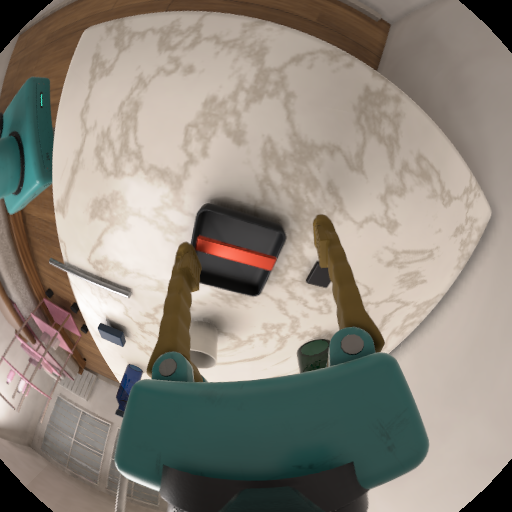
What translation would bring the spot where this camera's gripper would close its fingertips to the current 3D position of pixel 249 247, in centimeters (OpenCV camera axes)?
(-0.6, 0.1, 4.9)

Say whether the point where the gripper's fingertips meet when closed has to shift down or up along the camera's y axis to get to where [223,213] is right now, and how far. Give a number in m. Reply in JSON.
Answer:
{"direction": "up", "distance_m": 0.030}

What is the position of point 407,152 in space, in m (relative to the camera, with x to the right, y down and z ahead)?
(0.182, -0.124, 0.164)

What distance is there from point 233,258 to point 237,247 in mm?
11

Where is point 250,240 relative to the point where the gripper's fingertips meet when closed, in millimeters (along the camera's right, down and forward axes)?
(-5, -6, 44)

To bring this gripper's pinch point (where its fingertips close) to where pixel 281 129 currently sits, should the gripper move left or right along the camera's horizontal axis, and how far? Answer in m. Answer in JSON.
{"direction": "right", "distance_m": 0.026}

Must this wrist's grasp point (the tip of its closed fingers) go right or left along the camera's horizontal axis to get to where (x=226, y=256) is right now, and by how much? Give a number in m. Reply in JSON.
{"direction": "left", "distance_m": 0.025}

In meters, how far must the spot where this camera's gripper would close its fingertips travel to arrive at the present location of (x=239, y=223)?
0.04

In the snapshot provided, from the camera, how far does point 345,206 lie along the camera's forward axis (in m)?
0.20

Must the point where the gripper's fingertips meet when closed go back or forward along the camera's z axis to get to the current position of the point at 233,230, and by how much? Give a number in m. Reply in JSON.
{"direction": "forward", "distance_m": 0.038}

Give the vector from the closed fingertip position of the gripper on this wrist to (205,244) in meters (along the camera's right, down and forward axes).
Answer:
(-0.043, 0.001, -0.007)

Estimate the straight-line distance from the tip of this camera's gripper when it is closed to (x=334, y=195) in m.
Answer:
0.11

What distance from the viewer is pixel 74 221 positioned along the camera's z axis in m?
0.20

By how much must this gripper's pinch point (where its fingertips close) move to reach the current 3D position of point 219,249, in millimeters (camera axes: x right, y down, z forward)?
(-31, 5, -4)

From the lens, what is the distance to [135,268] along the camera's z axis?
0.801 ft

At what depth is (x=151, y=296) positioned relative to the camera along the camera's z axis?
0.27m

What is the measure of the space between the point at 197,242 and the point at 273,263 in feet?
0.23

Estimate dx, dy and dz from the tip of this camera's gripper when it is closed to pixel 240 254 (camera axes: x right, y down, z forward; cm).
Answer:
(-1.2, 1.0, -0.1)

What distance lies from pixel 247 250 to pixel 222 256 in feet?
0.08

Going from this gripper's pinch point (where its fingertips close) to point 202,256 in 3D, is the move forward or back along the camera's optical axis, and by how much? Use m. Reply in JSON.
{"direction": "forward", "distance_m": 0.054}
